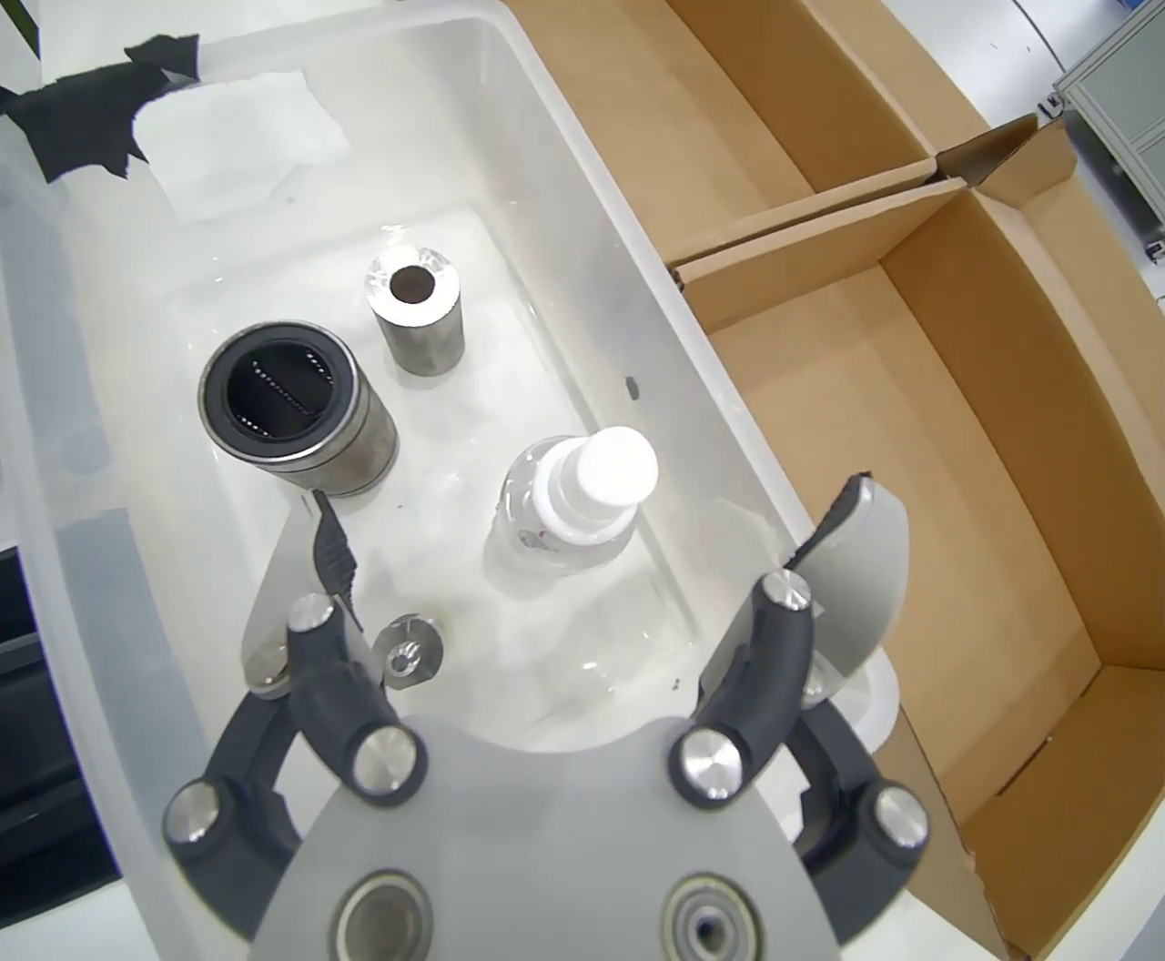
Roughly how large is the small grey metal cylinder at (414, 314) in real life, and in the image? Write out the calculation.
Actual size: about 5.8 cm
Edge pixels: (409, 246), (419, 375)
Size in pixels = sqrt((419 - 409)^2 + (375 - 246)^2) = 129 px
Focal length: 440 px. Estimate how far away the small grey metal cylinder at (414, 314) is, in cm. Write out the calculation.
Distance from the camera = focal length * actual size / size in pixels = 440 * 5.8 / 129 = 19.8 cm
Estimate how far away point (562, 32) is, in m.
0.291
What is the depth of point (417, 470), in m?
0.212
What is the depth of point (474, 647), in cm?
19.8
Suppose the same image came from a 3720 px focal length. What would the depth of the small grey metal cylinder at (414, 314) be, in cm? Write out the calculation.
Distance from the camera = focal length * actual size / size in pixels = 3720 * 5.8 / 129 = 167.3 cm
